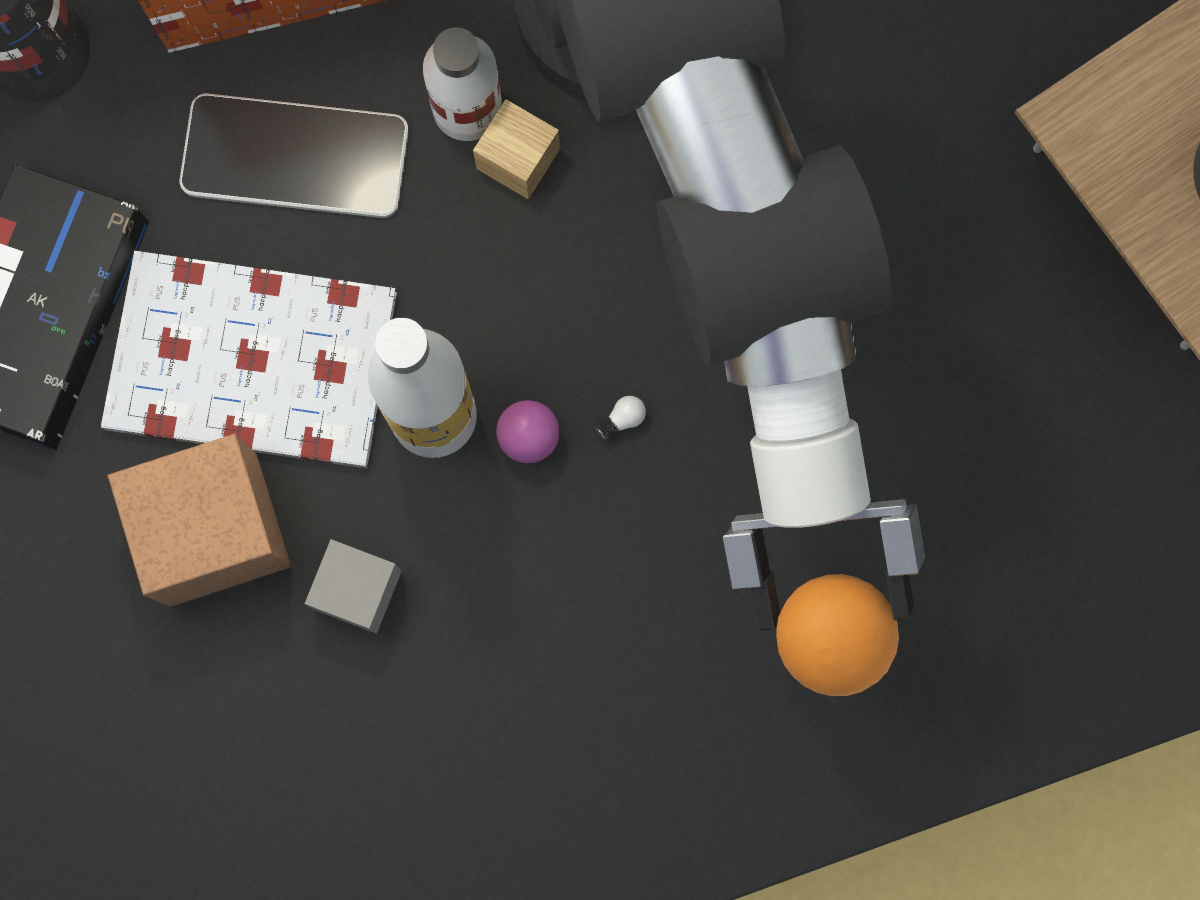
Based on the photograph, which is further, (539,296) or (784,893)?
(784,893)

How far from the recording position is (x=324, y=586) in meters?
1.354

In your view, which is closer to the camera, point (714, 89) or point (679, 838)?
point (714, 89)

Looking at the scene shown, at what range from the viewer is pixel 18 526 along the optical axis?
4.616 ft

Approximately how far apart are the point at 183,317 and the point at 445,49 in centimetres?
26.4

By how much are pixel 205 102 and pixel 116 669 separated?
1.318ft

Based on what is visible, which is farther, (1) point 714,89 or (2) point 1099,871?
(2) point 1099,871

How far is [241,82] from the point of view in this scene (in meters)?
1.459

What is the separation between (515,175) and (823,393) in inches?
11.72

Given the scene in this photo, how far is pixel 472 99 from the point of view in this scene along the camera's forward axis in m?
1.372

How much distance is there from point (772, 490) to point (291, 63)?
1.603ft

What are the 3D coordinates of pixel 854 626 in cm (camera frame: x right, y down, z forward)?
(15.6, 10.8, 125.9)

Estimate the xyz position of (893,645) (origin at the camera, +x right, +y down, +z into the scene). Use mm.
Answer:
(183, 122, 1276)

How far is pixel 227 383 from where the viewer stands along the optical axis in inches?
55.52

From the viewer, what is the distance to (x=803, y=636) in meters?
1.267

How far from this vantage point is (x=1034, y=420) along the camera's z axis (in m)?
1.418

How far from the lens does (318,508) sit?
1.409 meters

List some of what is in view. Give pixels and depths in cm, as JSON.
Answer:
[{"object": "book", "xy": [247, 358], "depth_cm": 141.3}, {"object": "bottle", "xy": [421, 389], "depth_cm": 124.6}]
